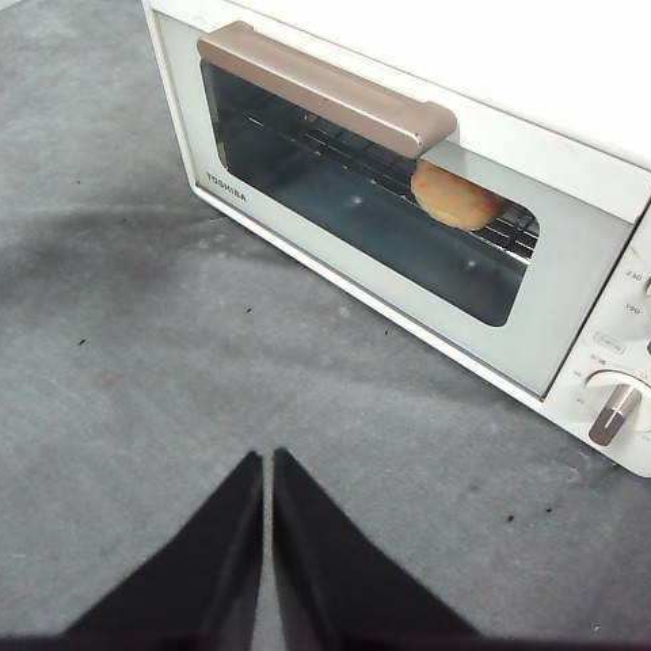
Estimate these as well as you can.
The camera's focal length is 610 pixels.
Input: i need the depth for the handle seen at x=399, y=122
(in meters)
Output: 0.250
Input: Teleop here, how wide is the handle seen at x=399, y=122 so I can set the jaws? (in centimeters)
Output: 2.5
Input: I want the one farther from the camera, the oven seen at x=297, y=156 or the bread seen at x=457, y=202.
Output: oven
